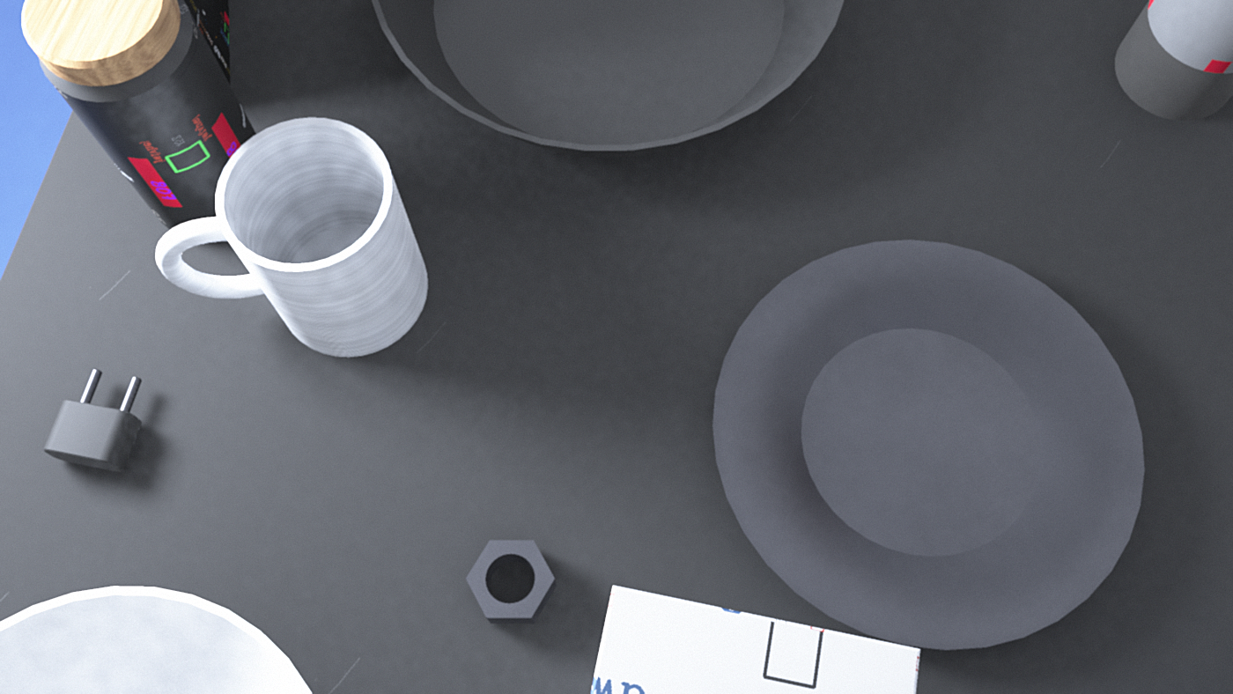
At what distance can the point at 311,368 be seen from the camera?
0.52 m

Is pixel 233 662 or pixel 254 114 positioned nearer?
pixel 233 662

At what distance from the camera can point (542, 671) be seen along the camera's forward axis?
47.0 cm

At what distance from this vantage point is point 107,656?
452mm

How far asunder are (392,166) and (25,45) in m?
1.10

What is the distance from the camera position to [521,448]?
506 millimetres

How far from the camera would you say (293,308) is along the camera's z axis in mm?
477

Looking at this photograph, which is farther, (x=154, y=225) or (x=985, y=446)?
(x=154, y=225)

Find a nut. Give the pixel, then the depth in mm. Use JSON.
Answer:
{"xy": [499, 557], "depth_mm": 473}

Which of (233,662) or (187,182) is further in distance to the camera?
(187,182)

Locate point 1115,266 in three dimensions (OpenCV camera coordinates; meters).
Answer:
(0.240, -0.039, 0.540)

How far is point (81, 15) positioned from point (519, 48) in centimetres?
22.1

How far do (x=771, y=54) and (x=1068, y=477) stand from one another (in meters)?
0.26

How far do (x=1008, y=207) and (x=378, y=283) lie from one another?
30.6 cm

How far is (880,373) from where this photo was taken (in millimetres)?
515

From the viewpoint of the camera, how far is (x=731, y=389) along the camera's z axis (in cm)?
50.1

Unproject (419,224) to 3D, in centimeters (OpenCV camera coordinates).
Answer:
(-9.6, -6.0, 55.0)

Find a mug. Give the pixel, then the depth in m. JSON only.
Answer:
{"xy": [310, 218], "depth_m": 0.529}

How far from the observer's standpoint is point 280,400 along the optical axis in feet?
1.69
